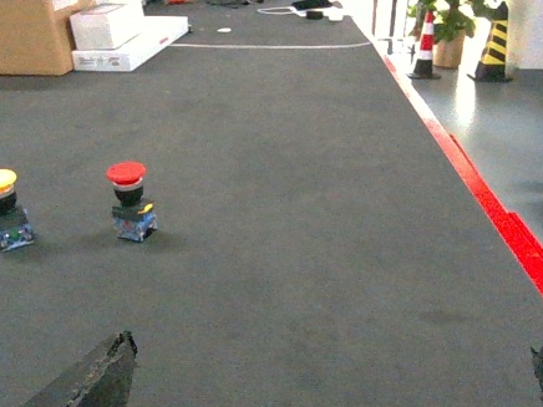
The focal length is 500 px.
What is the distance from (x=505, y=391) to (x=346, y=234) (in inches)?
9.51

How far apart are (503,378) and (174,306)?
27.5 centimetres

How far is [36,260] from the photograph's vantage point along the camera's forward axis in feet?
1.661

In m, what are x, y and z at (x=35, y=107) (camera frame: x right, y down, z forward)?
(-0.444, -0.180, 0.968)

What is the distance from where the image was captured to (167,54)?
4.527ft

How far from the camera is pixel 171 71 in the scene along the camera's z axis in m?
1.210

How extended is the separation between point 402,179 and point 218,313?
36.5 centimetres

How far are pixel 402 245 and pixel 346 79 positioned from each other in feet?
2.282

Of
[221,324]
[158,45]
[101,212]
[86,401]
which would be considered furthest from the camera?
[158,45]

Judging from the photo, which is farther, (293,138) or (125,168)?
(293,138)

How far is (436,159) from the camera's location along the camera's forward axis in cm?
74.9

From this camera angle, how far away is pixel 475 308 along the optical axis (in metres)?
0.439

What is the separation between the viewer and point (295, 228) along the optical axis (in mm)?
565

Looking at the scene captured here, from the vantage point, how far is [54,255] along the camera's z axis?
1.691ft

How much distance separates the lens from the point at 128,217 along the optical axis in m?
0.524

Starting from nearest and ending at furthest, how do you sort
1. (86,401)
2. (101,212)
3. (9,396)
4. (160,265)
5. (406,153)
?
(86,401) < (9,396) < (160,265) < (101,212) < (406,153)

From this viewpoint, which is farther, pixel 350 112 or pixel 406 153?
pixel 350 112

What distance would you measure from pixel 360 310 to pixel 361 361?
0.201 ft

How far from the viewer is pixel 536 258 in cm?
51.2

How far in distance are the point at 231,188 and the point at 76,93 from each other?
560 millimetres

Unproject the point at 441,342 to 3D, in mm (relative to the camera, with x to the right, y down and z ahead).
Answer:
(139, 114, 399)

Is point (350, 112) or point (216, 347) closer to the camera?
point (216, 347)

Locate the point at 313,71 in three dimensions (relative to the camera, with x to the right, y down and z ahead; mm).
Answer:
(99, -313, 1208)
